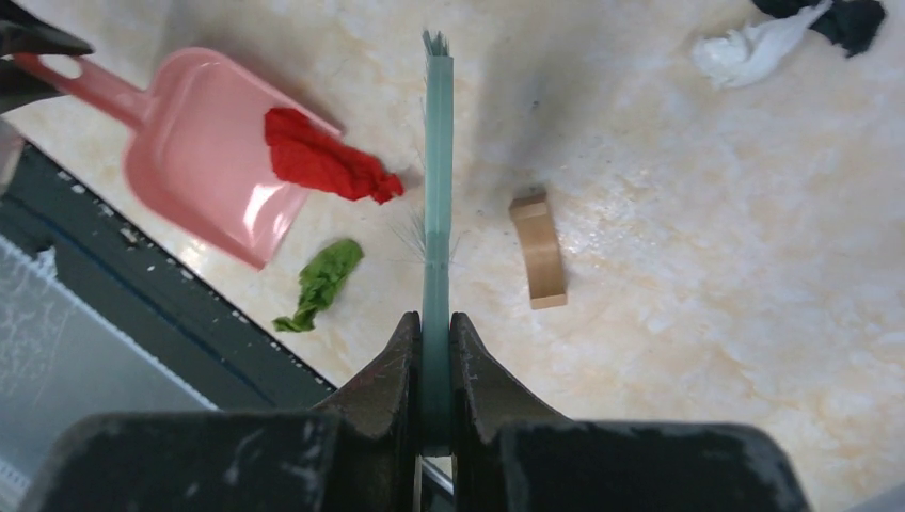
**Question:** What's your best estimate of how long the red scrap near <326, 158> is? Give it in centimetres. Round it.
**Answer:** 10 centimetres

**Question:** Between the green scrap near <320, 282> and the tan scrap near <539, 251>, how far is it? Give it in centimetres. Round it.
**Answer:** 18 centimetres

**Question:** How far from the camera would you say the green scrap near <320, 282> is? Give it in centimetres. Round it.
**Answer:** 38 centimetres

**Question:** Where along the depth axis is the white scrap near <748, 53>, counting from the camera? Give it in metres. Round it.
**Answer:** 0.25 metres

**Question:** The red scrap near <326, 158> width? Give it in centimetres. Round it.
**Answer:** 4 centimetres

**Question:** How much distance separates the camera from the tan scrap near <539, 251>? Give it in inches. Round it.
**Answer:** 13 inches

